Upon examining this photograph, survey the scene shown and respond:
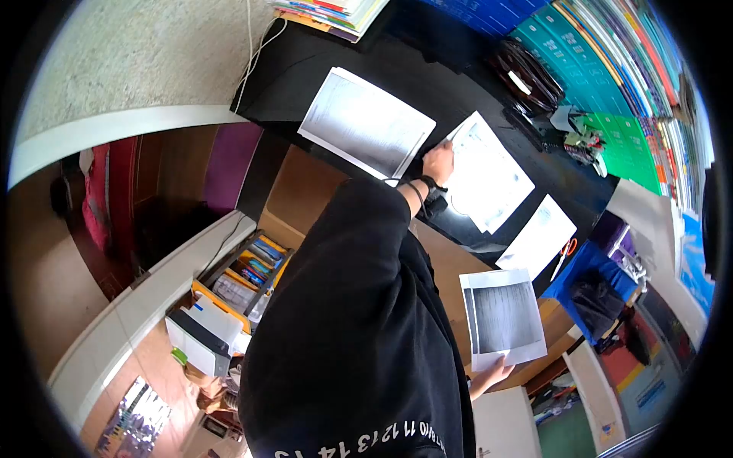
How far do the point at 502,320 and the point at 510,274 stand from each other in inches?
5.99

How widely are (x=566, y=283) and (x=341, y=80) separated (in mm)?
1459

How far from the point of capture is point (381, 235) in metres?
0.256

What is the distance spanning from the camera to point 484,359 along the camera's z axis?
47.2 centimetres

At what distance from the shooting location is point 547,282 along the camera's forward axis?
67.4cm

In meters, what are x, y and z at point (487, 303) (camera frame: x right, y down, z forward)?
(0.352, 0.234, 0.571)

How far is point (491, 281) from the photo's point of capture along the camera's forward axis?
0.616 metres

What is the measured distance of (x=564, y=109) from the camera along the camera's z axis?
0.409 metres

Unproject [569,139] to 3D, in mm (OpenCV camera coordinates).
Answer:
(599, -237, 449)

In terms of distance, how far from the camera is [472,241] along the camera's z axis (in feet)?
2.188

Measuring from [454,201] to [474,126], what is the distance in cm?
22.4

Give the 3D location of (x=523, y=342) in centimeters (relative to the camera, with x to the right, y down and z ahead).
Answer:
(43.2, 32.7, 45.6)

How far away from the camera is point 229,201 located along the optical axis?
1.549 metres

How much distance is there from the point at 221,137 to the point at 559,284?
238.8 centimetres

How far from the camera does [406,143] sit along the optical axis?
23.11 inches

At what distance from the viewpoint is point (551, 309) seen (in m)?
1.336

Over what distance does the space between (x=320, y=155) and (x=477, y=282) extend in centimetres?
58.6
